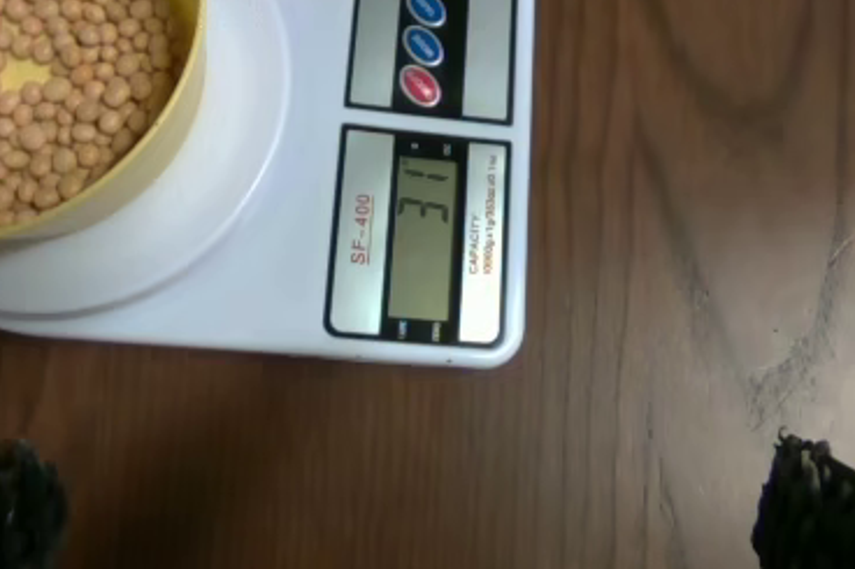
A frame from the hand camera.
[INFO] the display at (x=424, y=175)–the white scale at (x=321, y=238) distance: 0.039 m
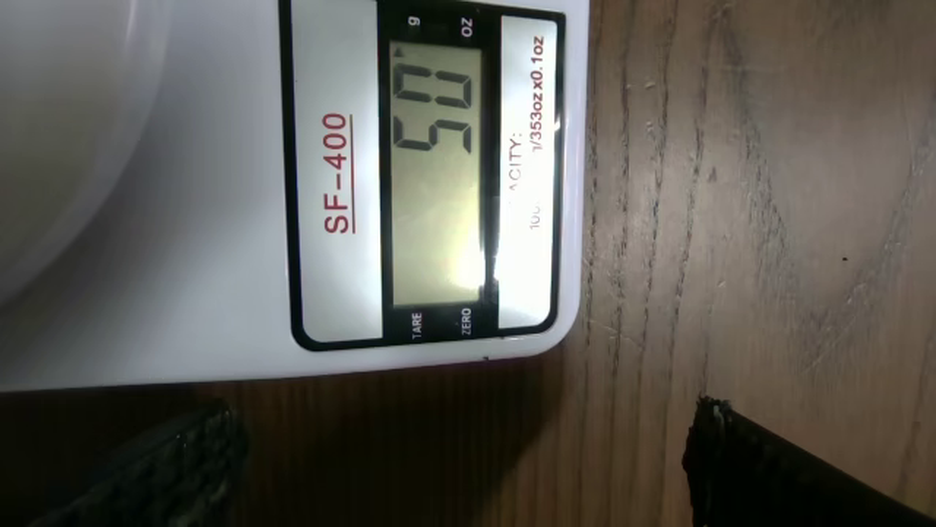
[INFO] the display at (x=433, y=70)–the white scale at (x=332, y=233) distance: 0.037 m
